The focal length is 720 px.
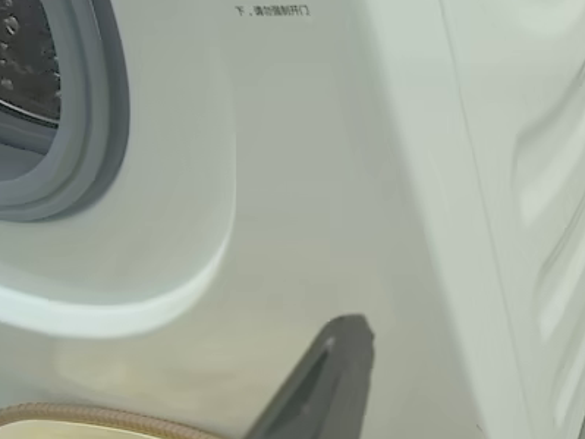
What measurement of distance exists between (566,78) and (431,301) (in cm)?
19.3

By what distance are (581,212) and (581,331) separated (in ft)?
0.324

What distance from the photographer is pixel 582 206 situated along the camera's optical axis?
48.0 centimetres

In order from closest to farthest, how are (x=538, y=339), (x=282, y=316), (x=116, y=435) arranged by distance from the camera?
(x=282, y=316) → (x=538, y=339) → (x=116, y=435)

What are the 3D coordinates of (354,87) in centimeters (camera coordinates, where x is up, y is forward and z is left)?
(4.7, 26.4, -2.2)

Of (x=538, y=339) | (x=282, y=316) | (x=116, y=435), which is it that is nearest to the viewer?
(x=282, y=316)

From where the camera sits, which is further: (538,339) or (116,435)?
(116,435)

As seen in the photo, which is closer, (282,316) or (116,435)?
(282,316)

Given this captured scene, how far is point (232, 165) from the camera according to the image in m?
0.327

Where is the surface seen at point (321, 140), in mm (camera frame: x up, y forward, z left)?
(31, 289, -12)

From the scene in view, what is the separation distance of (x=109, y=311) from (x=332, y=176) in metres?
0.249

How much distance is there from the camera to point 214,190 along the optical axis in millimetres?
357

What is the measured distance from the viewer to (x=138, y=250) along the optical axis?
44.7cm

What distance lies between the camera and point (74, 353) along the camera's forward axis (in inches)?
21.11

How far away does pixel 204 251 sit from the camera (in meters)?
0.392

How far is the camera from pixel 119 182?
0.416 meters

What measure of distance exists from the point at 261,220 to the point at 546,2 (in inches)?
7.66

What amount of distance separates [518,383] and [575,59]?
209 mm

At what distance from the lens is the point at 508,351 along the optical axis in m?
0.379

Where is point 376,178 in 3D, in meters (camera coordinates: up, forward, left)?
(0.016, 0.287, -0.033)

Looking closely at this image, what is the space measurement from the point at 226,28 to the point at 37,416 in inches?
16.77

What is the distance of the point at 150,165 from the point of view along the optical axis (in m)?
0.390
